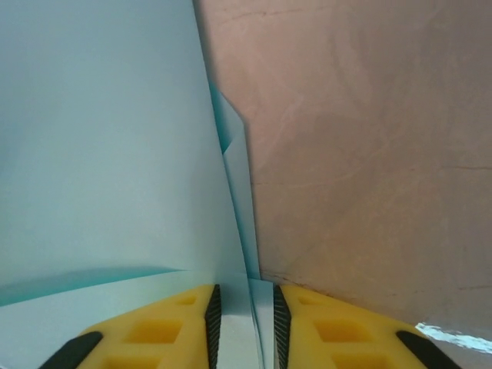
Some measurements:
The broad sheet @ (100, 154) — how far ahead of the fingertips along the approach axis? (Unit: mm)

15 mm from the fingertips.

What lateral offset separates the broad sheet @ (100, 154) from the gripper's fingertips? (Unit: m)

Best guess: 0.043 m left.

